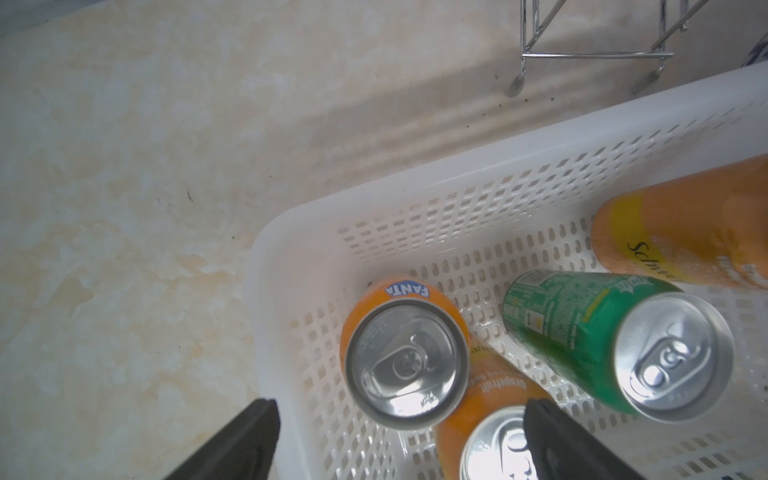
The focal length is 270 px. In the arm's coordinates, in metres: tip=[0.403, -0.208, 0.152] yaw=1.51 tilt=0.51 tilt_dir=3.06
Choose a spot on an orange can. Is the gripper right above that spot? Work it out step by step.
Orange can: at (403, 355)
Going straight down, the gripper lands at: (392, 379)
Error right in the image ~ 0.004 m
Error up in the image ~ 0.010 m
Image right, in the arm's axes = (cos(yaw), sin(yaw)) = (cos(1.51), sin(1.51)) = (0.061, 0.998)
Image up, in the arm's axes = (-sin(yaw), cos(yaw)) = (-0.998, 0.061)
Move = error right * image right + error up * image up = 0.004 * (0.061, 0.998) + 0.010 * (-0.998, 0.061) = (-0.010, 0.005) m
Goal = tip + move = (0.403, -0.208) + (-0.010, 0.005) = (0.393, -0.203) m
Distance to move = sqrt((-0.010)**2 + 0.005**2) = 0.011 m
Lined up (within 0.02 m)? 0.011 < 0.02, so yes
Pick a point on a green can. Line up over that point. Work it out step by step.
Green can: at (630, 337)
Going straight down, the gripper lands at: (392, 379)
Error right in the image ~ 0.105 m
Error up in the image ~ 0.015 m
Image right, in the arm's axes = (cos(yaw), sin(yaw)) = (cos(1.51), sin(1.51)) = (0.061, 0.998)
Image up, in the arm's axes = (-sin(yaw), cos(yaw)) = (-0.998, 0.061)
Move = error right * image right + error up * image up = 0.105 * (0.061, 0.998) + 0.015 * (-0.998, 0.061) = (-0.009, 0.106) m
Goal = tip + move = (0.403, -0.208) + (-0.009, 0.106) = (0.394, -0.102) m
Distance to move = sqrt((-0.009)**2 + 0.106**2) = 0.106 m
Lined up before the move (within 0.02 m)? 0.106 >= 0.02, so no
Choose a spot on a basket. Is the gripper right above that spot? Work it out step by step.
Basket: at (484, 215)
Going straight down, the gripper lands at: (392, 379)
Error right in the image ~ 0.064 m
Error up in the image ~ 0.077 m
Image right, in the arm's axes = (cos(yaw), sin(yaw)) = (cos(1.51), sin(1.51)) = (0.061, 0.998)
Image up, in the arm's axes = (-sin(yaw), cos(yaw)) = (-0.998, 0.061)
Move = error right * image right + error up * image up = 0.064 * (0.061, 0.998) + 0.077 * (-0.998, 0.061) = (-0.073, 0.069) m
Goal = tip + move = (0.403, -0.208) + (-0.073, 0.069) = (0.330, -0.139) m
Distance to move = sqrt((-0.073)**2 + 0.069**2) = 0.100 m
Lined up (within 0.02 m)? 0.100 >= 0.02, so no
